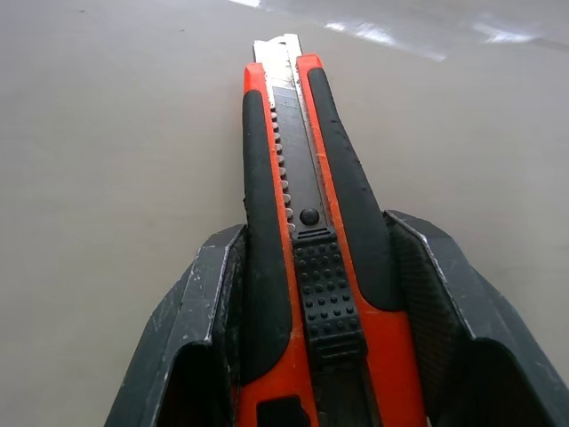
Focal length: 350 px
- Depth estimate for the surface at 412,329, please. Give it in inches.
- ~2.8 inches.
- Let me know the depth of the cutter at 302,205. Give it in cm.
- ~9.3 centimetres.
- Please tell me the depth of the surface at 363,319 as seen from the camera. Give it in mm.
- ~74 millimetres.
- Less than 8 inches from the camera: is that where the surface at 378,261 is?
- Yes.
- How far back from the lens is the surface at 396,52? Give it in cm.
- ~15.4 centimetres.
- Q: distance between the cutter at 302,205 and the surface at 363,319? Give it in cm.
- ~3.4 centimetres.
